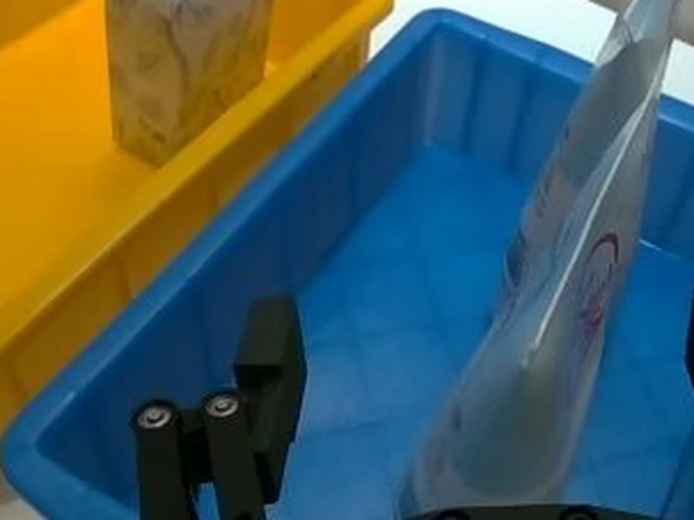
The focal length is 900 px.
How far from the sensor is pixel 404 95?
364 mm

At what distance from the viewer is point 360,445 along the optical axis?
32.7cm

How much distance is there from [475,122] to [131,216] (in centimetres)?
16.9

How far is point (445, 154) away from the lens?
404 millimetres

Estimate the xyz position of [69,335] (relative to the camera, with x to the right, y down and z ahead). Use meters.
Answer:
(-0.080, 0.022, 0.277)

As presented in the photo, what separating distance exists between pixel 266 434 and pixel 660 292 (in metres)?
0.255

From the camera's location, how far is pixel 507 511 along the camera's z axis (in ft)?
0.397

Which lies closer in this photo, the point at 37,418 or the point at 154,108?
the point at 37,418

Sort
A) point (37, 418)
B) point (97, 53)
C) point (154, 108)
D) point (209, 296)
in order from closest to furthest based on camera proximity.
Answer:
point (37, 418)
point (209, 296)
point (154, 108)
point (97, 53)

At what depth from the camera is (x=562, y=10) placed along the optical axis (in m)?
0.487

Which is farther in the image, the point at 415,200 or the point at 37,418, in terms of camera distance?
the point at 415,200

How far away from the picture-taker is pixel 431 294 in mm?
359

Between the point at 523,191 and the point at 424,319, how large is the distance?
84 mm

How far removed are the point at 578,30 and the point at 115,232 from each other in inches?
11.95

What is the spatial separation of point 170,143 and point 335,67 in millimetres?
74

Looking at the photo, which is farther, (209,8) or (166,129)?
(166,129)

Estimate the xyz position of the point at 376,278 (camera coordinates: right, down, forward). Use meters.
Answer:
(0.013, 0.007, 0.362)

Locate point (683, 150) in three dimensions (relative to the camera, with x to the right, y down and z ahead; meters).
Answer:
(0.132, -0.043, 0.339)

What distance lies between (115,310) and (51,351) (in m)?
0.025

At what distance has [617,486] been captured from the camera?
32.2 centimetres

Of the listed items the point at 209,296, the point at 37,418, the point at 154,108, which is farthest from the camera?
the point at 154,108

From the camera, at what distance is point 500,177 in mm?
398

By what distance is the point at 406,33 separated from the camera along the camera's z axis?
1.181 ft
